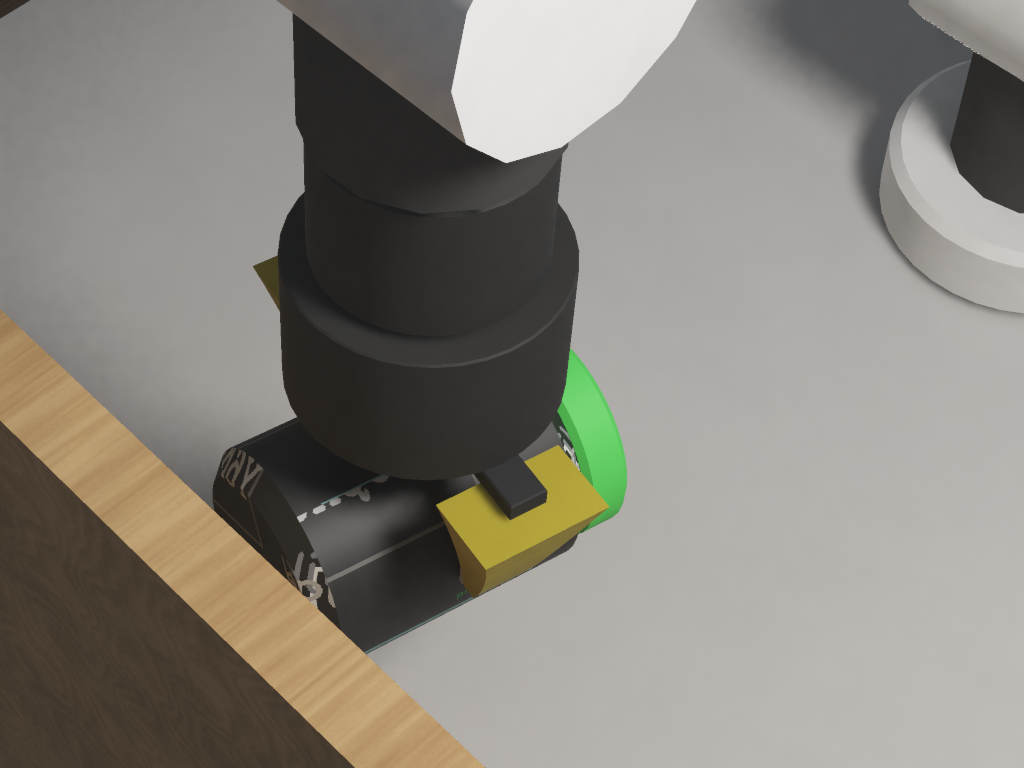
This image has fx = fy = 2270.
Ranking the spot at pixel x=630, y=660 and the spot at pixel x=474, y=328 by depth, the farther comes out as the spot at pixel x=630, y=660.
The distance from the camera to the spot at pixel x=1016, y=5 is 78.8 cm.
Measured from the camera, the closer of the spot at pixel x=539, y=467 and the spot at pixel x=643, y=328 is the spot at pixel x=539, y=467.
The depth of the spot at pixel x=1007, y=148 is 84.9 cm.
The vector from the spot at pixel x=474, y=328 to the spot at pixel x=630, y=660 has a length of 26.6 cm.
